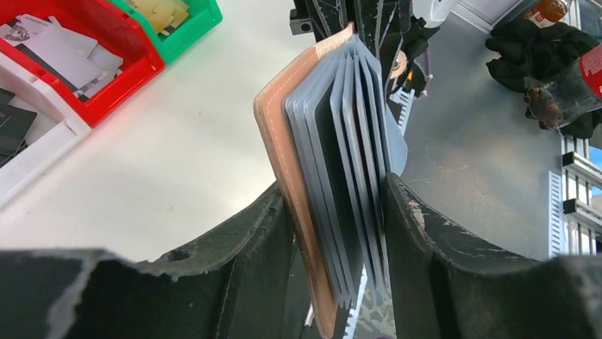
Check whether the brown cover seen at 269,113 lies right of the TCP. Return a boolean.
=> false
